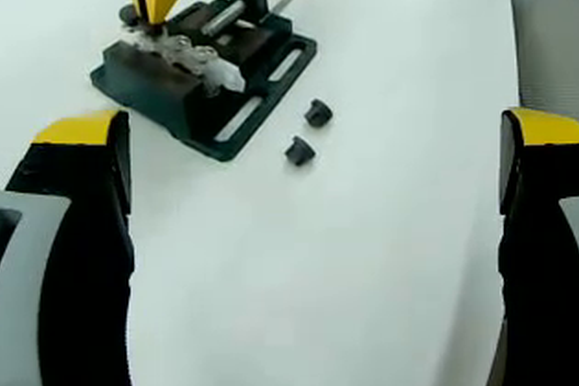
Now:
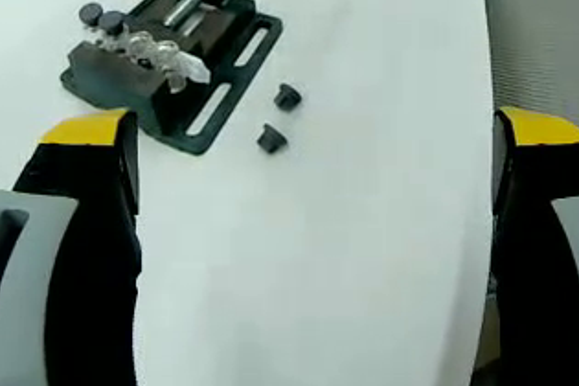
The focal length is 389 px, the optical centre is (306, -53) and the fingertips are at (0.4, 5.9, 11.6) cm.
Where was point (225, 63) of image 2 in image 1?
[259, 76]
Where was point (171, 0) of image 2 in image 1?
[208, 14]
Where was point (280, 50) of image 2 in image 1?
[313, 70]
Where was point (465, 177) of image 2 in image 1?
[475, 184]
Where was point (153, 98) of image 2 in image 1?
[185, 101]
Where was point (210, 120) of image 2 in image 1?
[240, 129]
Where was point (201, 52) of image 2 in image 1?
[237, 61]
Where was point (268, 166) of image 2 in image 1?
[294, 177]
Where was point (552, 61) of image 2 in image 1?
out of view
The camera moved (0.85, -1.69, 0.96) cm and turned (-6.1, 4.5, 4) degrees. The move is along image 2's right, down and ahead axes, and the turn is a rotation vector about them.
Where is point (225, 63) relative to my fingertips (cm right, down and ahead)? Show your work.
Same point in image 1: (259, 76)
Lens distortion: small
Corrected for the turn = (259, 76) rotated by (6.1, -4.5, -4) degrees = (237, 37)
Shift in y = 37 − 63 = -26 px
Pixels from centre = 37 − (-53) = 90 px
Depth = (focal length × move down − pixels from centre × move ahead) / shift = (389 × (-1.69) − 90 × 0.96) / (-26) = (-657.41 − 86.4) / (-26) = -743.81 / (-26) = 28.6 cm
Right of the camera ≈ -6.3 cm
Down from the camera ≈ 8.9 cm
From the fingertips = (right, down, depth) − fingertips = (-6.3, 8.9, 28.6) − (0.4, 5.9, 11.6) = (-6.7, 3.0, 17.0) cm
Is that point where the fingertips would close? no
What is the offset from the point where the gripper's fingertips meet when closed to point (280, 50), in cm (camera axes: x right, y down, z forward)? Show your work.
Same point in image 1: (313, 70)
Lens distortion: too large to triangulate
Depth by eye ≈ 31.9 cm
Right of the camera ≈ -2.2 cm
Down from the camera ≈ 8.7 cm
From the fingertips = (right, down, depth) − fingertips = (-2.2, 8.7, 31.9) − (0.4, 5.9, 11.6) = (-2.6, 2.8, 20.3) cm
Is that point where the fingertips would close? no
